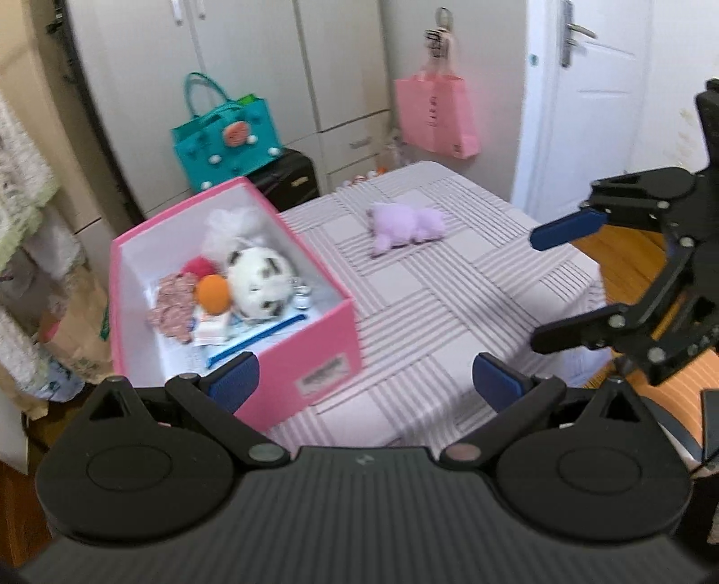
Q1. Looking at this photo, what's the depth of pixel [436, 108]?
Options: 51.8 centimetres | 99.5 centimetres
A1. 99.5 centimetres

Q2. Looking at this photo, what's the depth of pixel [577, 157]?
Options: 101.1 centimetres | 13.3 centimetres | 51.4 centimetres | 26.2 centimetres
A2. 101.1 centimetres

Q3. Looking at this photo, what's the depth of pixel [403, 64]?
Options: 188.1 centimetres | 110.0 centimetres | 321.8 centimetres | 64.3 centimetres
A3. 110.0 centimetres

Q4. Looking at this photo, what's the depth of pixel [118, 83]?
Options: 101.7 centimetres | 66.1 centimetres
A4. 66.1 centimetres

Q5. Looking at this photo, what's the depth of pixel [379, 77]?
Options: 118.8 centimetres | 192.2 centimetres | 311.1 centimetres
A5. 118.8 centimetres

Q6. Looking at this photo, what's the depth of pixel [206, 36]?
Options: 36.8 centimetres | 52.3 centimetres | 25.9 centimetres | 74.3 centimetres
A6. 74.3 centimetres

